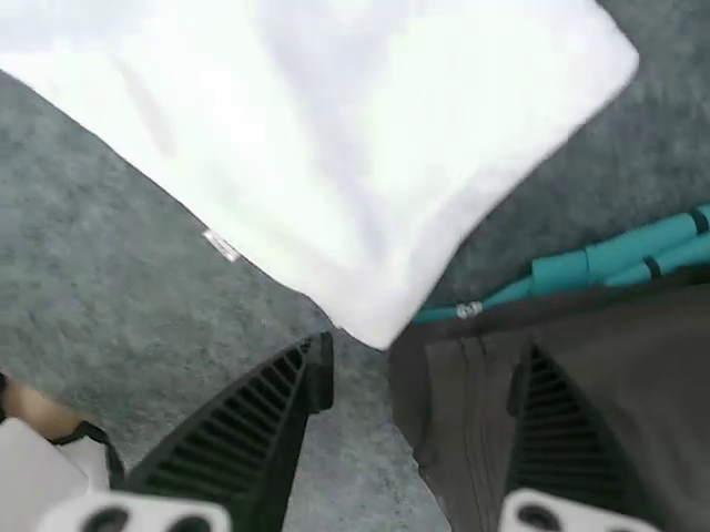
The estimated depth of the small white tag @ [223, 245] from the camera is 19.9cm.
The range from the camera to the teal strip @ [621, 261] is 19.6cm.
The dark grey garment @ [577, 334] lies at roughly 18.2cm from the camera.
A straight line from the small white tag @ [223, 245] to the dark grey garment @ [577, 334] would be 13.8cm long.
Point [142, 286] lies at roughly 20.4cm from the camera.
